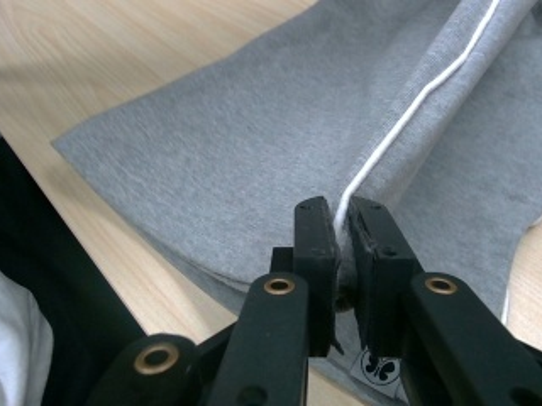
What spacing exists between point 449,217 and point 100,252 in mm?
185

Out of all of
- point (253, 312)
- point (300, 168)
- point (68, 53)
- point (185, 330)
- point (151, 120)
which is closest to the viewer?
point (253, 312)

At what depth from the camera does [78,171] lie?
231mm

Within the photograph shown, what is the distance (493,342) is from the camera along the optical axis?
0.053 meters

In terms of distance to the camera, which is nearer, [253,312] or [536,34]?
[253,312]

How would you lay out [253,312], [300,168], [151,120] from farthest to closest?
1. [151,120]
2. [300,168]
3. [253,312]

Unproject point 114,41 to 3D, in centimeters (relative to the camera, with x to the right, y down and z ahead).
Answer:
(-12.8, -13.3, 31.4)

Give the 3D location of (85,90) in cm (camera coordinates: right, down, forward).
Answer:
(-13.3, -8.1, 27.8)

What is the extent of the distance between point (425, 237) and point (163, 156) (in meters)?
0.160

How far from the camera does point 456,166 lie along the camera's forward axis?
0.683 ft

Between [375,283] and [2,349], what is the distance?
219 millimetres

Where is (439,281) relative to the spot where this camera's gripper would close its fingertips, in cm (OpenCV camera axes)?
(1.4, 0.9, -4.2)

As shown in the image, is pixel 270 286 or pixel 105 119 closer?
pixel 270 286

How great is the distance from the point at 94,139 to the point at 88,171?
0.027m

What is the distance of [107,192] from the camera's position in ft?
0.724

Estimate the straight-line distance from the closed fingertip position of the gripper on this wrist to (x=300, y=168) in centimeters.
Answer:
10.8

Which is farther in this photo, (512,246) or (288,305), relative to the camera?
(512,246)

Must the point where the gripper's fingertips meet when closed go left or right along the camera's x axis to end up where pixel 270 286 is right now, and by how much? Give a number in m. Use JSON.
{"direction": "left", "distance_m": 0.019}

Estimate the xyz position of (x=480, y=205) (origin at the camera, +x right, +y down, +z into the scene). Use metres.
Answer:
(0.115, 0.001, 0.192)

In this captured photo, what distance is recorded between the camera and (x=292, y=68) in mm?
265

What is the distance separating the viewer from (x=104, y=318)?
250 mm

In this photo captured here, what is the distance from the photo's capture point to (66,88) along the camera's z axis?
28.1 centimetres

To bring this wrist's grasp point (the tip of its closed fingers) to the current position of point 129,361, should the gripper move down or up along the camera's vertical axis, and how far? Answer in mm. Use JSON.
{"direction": "down", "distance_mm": 18}

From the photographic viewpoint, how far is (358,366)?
0.142 meters

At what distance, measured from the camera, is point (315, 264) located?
78 mm

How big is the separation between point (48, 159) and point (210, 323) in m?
0.154

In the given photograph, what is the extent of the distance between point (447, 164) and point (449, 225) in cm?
4.3
